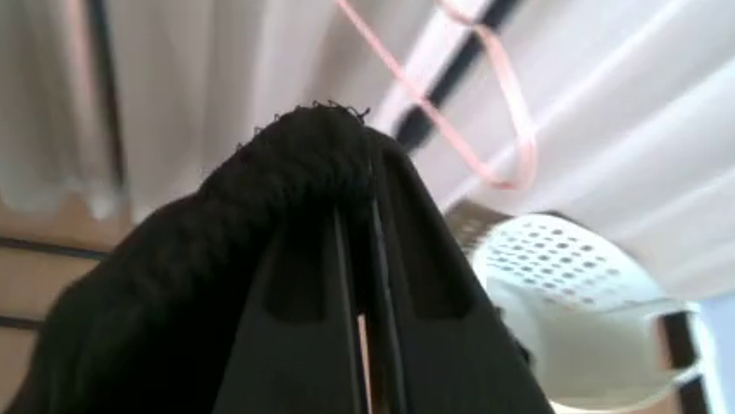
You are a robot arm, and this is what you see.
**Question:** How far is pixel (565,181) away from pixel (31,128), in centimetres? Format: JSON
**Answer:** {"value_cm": 95.5}

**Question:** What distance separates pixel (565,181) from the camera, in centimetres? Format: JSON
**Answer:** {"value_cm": 102.4}

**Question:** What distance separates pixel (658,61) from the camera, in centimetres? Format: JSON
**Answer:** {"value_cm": 75.9}

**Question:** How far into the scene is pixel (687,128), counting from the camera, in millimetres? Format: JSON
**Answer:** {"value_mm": 864}

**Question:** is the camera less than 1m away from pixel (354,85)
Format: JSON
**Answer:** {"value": true}

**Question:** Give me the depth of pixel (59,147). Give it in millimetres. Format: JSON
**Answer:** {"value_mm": 1044}

